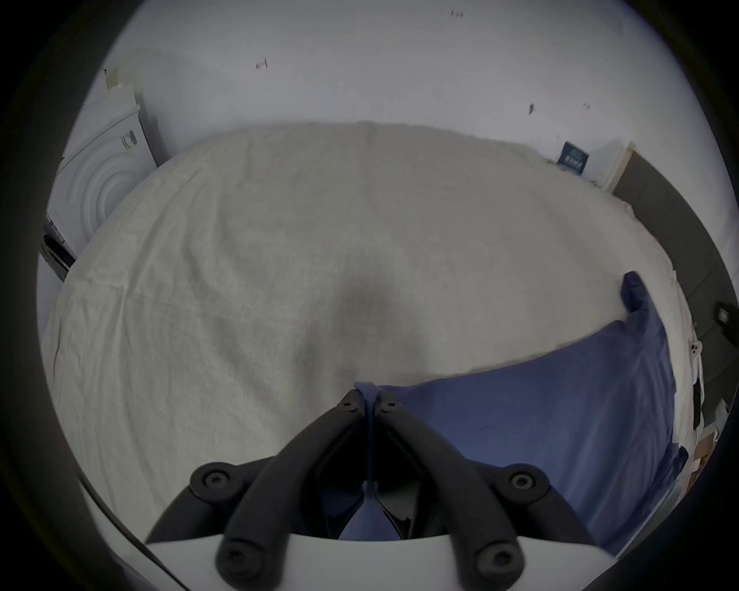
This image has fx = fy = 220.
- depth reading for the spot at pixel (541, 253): 22.1 centimetres
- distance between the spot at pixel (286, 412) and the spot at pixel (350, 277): 11.9 centimetres
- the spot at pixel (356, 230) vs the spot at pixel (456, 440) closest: the spot at pixel (456, 440)
